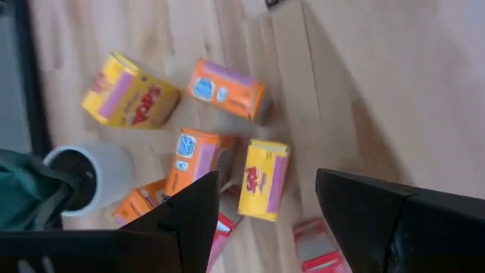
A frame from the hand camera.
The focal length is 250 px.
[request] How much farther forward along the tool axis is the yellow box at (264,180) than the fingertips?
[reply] 10.8 cm
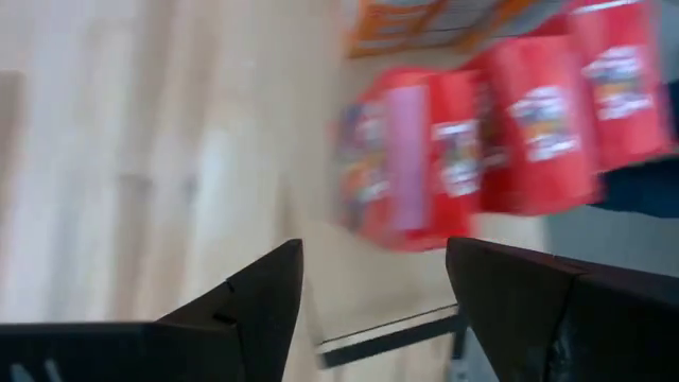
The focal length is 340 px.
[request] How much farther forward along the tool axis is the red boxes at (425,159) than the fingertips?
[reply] 3.9 cm
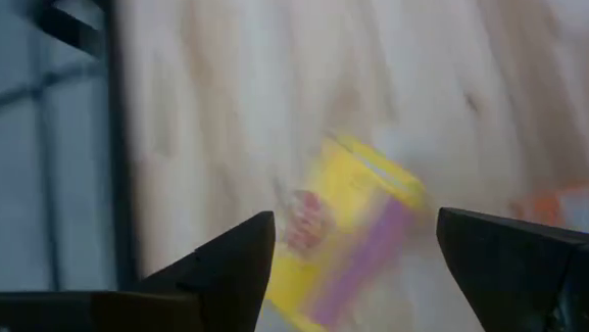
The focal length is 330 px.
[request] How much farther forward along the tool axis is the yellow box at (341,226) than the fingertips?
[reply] 0.6 cm
